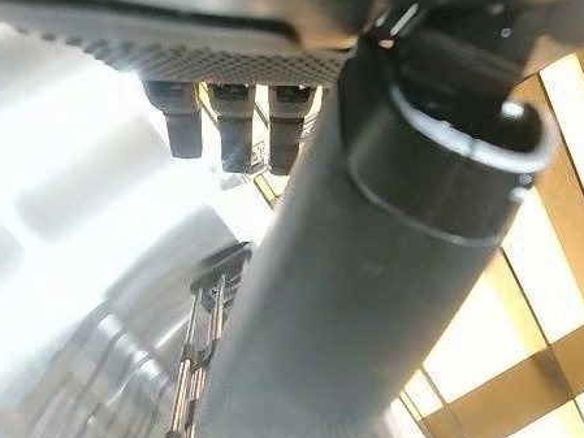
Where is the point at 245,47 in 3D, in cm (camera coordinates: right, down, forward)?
(-0.7, -2.7, 6.1)

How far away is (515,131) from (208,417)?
0.091 metres

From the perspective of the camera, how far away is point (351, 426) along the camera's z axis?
0.262 feet

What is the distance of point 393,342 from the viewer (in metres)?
0.070

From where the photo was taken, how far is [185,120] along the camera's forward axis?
128 millimetres

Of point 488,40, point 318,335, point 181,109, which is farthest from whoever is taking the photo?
point 181,109

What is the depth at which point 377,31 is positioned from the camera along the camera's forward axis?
55 millimetres

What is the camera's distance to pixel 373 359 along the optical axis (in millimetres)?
72

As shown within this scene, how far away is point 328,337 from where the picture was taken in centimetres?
7.1

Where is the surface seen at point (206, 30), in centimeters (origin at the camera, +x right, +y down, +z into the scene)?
(-1.2, -2.7, 5.6)

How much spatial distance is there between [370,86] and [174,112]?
8.4 cm

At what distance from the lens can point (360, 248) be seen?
0.202 ft

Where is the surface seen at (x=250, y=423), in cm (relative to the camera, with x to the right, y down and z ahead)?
(-0.9, 4.4, 8.9)

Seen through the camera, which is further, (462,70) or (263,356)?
(263,356)

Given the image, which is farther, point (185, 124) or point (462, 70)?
point (185, 124)

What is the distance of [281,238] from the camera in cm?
7.1

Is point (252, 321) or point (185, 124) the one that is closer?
point (252, 321)

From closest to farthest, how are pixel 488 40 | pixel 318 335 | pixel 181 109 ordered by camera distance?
pixel 488 40
pixel 318 335
pixel 181 109

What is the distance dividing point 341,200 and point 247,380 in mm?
46

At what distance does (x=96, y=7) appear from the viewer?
52 mm

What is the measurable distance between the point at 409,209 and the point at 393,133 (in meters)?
0.011
